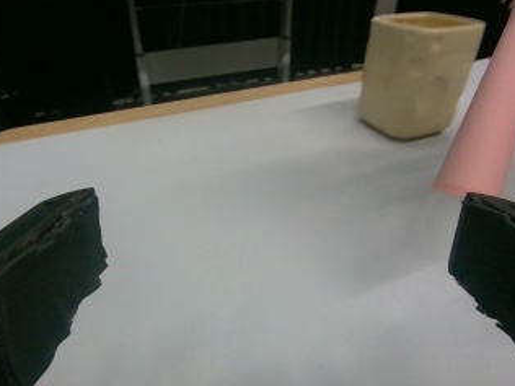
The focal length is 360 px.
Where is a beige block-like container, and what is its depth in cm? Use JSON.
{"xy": [424, 44], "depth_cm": 31.6}
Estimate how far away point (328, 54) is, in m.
2.19
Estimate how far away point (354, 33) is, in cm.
221.9
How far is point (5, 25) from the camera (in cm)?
146.8
